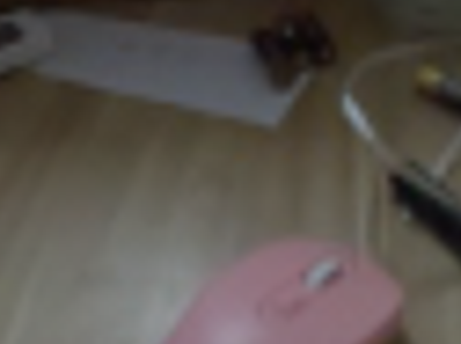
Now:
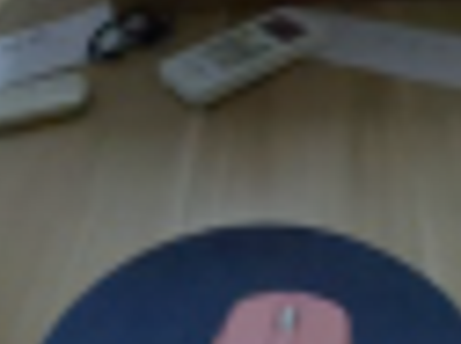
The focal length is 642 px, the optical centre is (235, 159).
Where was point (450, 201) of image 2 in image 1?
[78, 272]
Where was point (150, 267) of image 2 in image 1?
out of view
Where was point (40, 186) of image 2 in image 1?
out of view
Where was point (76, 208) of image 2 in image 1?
out of view
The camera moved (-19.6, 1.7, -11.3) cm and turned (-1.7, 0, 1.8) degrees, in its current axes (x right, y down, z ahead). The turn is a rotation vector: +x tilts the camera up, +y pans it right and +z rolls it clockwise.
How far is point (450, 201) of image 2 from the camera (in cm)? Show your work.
Same point in image 1: (78, 272)
Lens distortion: too large to triangulate
Depth ≈ 37.6 cm
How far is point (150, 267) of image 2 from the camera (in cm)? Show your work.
Same point in image 1: out of view, so can't triangulate
Depth ≈ 35.3 cm
